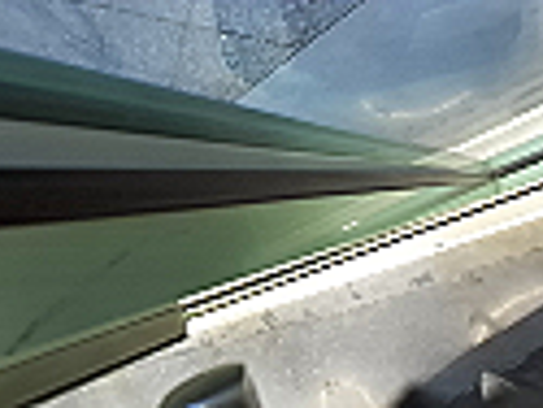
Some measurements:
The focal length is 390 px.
Of the surface at (158,184) and the surface at (432,323), the more remote from the camera is the surface at (432,323).
Comparing the surface at (32,106) with the metal sill near (375,306), the object at greater depth is the metal sill near (375,306).
The estimated distance from the surface at (54,188) to the metal sill near (375,306) is 99.1 centimeters.
The depth of the surface at (401,36) exceeds that of the surface at (2,93) by 76.3 centimeters.
Checking the surface at (54,188) against the surface at (397,353), the farther from the camera turns out to be the surface at (397,353).
